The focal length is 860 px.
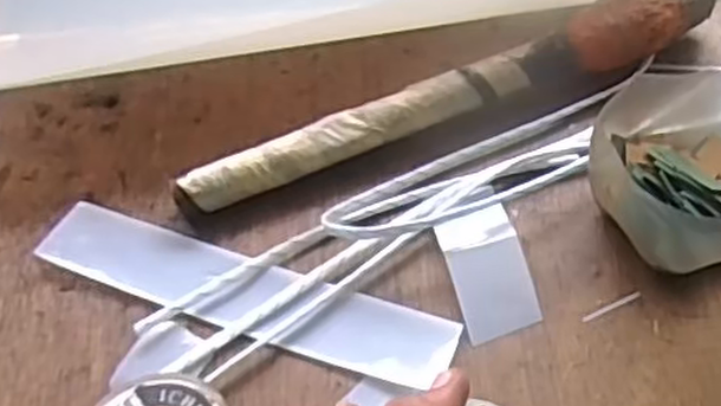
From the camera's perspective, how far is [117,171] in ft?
1.45

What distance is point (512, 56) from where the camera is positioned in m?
0.42

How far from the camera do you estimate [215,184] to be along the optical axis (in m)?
0.41

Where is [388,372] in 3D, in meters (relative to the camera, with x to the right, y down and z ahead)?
(0.013, 0.067, 0.359)

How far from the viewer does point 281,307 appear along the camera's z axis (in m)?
0.38

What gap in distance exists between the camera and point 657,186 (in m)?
0.37

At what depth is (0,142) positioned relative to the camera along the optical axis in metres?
0.45

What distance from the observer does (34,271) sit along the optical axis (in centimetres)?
40.8

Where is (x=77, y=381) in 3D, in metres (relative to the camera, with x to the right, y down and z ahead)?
(-0.106, 0.068, 0.377)

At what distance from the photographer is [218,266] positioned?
1.295 ft

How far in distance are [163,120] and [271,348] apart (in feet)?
0.47

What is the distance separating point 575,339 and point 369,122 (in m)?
0.14

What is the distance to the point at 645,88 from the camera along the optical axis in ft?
1.27

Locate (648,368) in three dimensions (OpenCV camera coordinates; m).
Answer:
(0.119, 0.069, 0.348)
